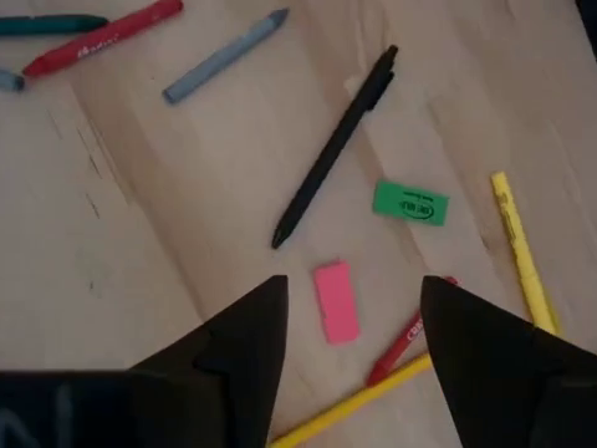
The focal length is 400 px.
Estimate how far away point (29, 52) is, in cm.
20.2
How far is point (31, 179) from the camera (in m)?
0.204
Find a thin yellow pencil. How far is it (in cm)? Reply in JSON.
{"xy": [520, 249], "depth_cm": 27.8}
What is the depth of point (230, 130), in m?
0.231
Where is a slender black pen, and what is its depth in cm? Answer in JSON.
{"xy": [333, 144], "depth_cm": 24.2}
